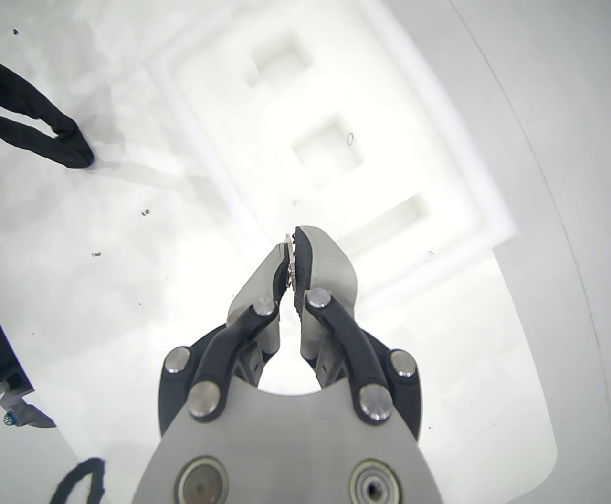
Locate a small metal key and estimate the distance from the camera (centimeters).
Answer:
(288,262), 11.6 centimeters

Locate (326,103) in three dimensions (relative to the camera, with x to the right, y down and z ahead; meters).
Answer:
(0.027, -0.121, 0.195)

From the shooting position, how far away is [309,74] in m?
0.194

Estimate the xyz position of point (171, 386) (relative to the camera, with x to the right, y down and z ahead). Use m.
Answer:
(-0.037, 0.043, 0.065)

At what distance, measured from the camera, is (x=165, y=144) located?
238mm

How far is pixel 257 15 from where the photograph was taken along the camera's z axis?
190 millimetres

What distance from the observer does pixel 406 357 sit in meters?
0.075

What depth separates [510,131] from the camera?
215 millimetres

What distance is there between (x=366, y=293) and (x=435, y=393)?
0.518 ft

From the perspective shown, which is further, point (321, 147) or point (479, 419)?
point (479, 419)

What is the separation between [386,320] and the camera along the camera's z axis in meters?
0.237

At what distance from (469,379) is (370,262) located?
0.188 m

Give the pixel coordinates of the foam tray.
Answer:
[391, 157]

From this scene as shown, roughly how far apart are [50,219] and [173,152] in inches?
7.00

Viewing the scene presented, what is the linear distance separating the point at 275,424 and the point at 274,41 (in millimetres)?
263

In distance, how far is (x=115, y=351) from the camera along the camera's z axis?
0.264 meters

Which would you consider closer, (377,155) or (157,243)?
(377,155)

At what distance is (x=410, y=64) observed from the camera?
0.176 meters
